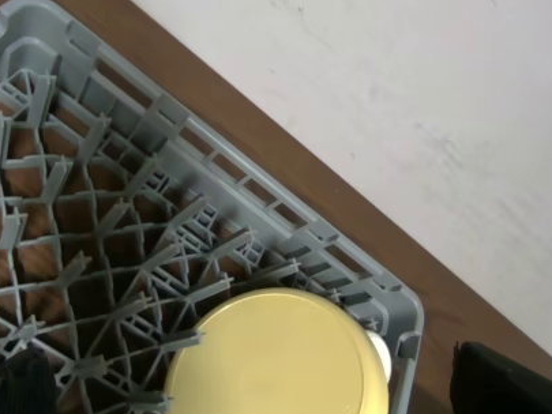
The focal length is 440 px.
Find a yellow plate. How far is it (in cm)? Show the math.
Pixel: (278, 392)
Endpoints: (169, 372), (383, 372)
Apparent span = 383 - 169 = 214 px
Actual span ≈ 17.1 cm
Depth = focal length * actual span / apparent span = 440 * 17.1 / 214 = 35.2 cm
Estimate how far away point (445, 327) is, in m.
0.637
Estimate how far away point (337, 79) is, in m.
0.517
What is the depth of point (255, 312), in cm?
38.5
